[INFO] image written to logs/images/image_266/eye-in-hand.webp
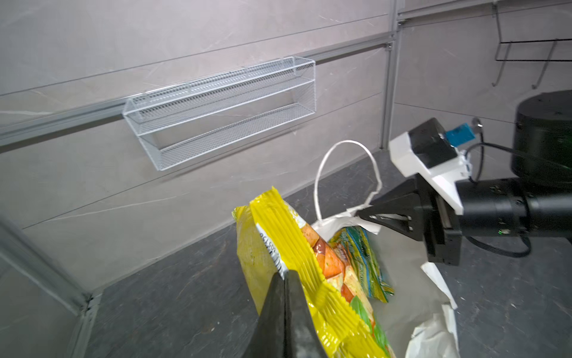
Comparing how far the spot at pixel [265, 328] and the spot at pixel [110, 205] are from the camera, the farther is the spot at pixel [110, 205].
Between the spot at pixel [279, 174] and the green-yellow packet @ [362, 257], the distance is 0.438 meters.
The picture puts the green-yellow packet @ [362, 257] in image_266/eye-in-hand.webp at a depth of 0.355 meters.
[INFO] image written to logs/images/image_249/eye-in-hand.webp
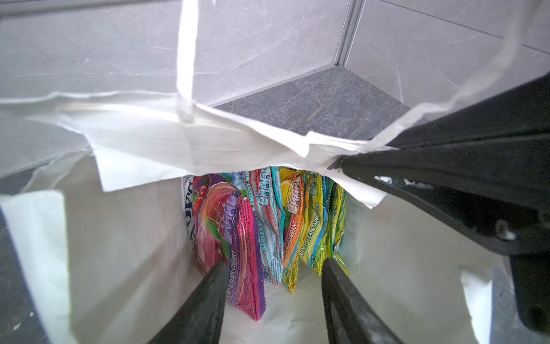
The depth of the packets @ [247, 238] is 0.169 meters.
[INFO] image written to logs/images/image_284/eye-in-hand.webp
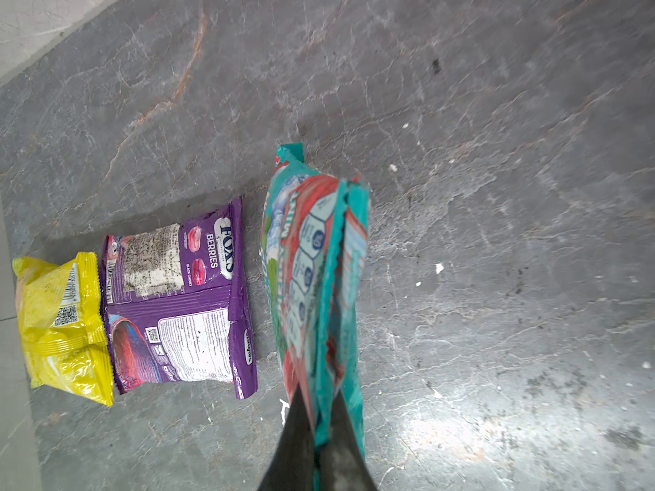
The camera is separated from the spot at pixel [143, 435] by 0.272 meters.
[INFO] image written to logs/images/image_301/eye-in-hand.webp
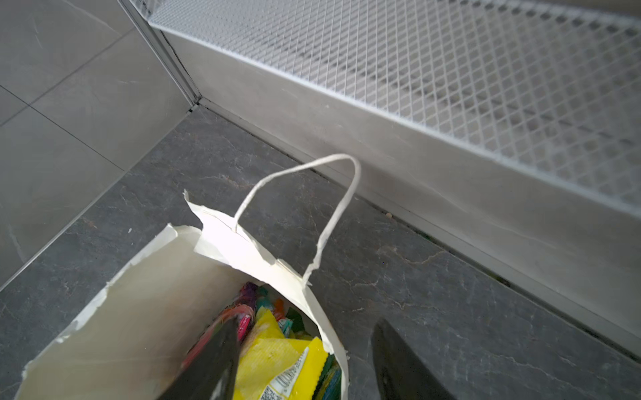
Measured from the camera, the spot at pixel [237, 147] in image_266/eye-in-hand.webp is 0.631 meters away.
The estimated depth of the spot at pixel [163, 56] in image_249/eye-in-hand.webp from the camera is 0.407 meters.
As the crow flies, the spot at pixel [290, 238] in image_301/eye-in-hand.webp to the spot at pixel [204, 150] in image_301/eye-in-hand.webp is 0.318 meters.
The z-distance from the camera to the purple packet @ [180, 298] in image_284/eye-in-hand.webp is 0.205 meters.
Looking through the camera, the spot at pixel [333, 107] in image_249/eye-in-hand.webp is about 0.529 meters away.
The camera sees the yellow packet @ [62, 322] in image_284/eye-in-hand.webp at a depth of 0.228 meters.
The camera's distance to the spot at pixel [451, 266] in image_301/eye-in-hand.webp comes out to 0.350 meters.
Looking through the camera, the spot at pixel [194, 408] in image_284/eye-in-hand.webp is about 0.251 meters away.
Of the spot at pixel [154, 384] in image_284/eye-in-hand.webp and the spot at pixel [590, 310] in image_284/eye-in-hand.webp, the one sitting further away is the spot at pixel [154, 384] in image_284/eye-in-hand.webp.
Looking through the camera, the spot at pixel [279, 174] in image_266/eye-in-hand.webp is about 0.741 meters away.
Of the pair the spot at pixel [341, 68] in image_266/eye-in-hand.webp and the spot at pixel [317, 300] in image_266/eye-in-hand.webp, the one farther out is the spot at pixel [341, 68] in image_266/eye-in-hand.webp.
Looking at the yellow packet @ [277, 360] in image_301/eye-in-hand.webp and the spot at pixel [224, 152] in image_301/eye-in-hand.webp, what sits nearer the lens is the yellow packet @ [277, 360] in image_301/eye-in-hand.webp.
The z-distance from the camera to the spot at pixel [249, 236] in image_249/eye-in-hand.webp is 0.170 meters.
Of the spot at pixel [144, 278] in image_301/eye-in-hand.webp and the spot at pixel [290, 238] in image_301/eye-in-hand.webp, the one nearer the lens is the spot at pixel [144, 278] in image_301/eye-in-hand.webp.
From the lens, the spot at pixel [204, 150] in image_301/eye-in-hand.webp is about 0.552 meters away.
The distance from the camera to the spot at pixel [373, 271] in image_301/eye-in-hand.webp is 0.366 meters.
